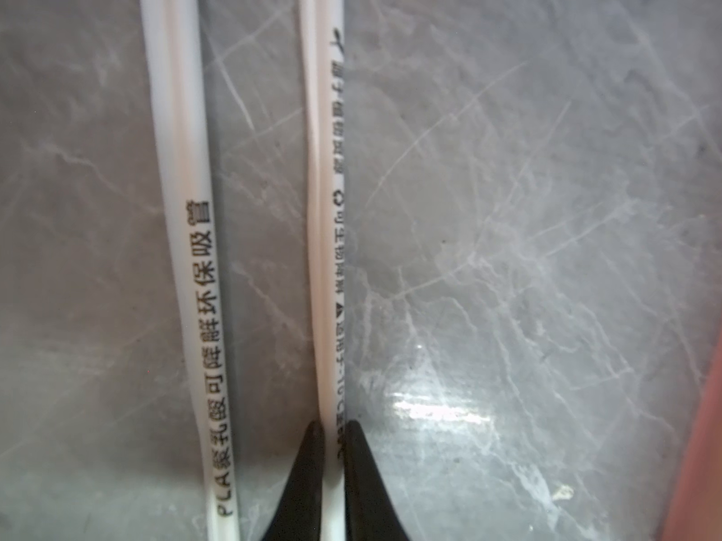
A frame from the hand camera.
Input: Less than 20 centimetres from the camera: is that where the slim white paper-wrapped straw at pixel <327, 281> is? Answer yes or no.
Output: yes
Input: how far between the slim white paper-wrapped straw at pixel <327, 281> and the spot at pixel <390, 43>
In cm, please. No need to be exact. Spell it out.
Output: six centimetres
Input: Could you tell me how far apart the spot at pixel <545, 499> and the marbled desk at pixel <520, 233> really are, in cm? No need to be exact. Spell it out.
Output: nine centimetres
Input: Let me know the depth of the spot at pixel <55, 62>. In cm, please. No need to be exact. Spell it out.
Output: seven centimetres
Input: Estimate the distance between the camera and the spot at pixel <65, 102>. In cm, please. No need to be exact. Spell it out.
Output: seven centimetres
Input: How far into the scene is the spot at pixel <390, 43>, counting from the camera, in cm? No need to be exact. Spell it out.
Output: eight centimetres
